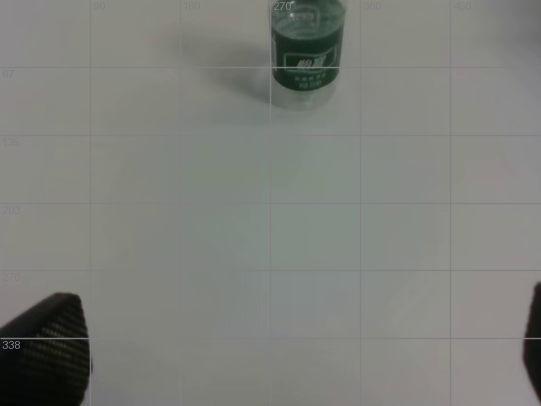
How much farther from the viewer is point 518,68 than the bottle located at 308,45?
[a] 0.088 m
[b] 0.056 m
[a] 0.088 m
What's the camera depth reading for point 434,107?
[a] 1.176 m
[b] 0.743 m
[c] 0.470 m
[c] 0.470 m
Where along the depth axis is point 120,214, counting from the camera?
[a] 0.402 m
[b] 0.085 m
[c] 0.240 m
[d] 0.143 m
[a] 0.402 m
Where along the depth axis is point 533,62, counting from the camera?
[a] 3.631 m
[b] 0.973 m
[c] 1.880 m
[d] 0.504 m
[d] 0.504 m
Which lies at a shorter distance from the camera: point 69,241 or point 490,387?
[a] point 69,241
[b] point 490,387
[b] point 490,387
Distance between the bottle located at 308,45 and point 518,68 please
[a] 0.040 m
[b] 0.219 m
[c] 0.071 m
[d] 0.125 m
[b] 0.219 m
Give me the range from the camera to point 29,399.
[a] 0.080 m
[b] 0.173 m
[a] 0.080 m
